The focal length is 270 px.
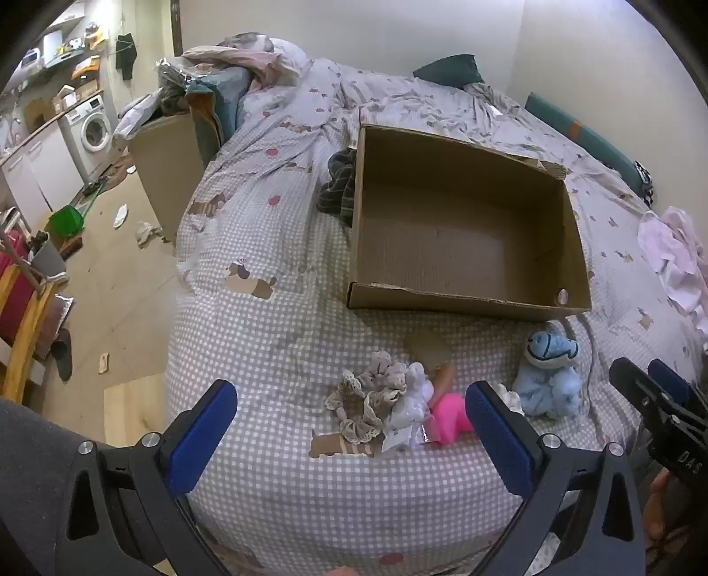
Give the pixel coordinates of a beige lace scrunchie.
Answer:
[367, 401]

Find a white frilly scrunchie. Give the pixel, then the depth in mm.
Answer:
(414, 399), 208 mm

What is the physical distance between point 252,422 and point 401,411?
12.9 cm

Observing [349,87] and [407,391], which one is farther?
[349,87]

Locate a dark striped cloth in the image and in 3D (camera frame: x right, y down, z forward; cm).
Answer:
[339, 186], at (-1.7, -16.3, 36.4)

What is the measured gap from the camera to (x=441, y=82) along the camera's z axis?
44.41 inches

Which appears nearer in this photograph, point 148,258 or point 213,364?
point 213,364

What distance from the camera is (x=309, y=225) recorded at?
14.42 inches

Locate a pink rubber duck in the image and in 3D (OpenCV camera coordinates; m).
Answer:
(449, 419), at (0.084, 0.100, 0.205)

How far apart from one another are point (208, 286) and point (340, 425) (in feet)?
0.760

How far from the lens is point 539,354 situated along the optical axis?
0.744 ft

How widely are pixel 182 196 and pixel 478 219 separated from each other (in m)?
0.900

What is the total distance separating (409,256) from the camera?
13.00 inches

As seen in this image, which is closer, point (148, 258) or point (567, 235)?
point (567, 235)

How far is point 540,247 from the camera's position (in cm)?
33.0

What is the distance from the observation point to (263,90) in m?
0.503

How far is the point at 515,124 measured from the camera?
3.066ft

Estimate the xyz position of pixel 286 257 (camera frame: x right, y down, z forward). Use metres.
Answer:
(-0.082, -0.056, 0.337)

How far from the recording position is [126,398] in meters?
0.510

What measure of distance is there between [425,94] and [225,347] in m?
1.420

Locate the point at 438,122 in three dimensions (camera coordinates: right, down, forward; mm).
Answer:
(286, -587, 721)

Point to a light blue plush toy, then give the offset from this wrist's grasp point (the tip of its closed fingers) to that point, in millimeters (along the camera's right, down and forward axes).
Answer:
[551,377], offset (212, 45, 92)
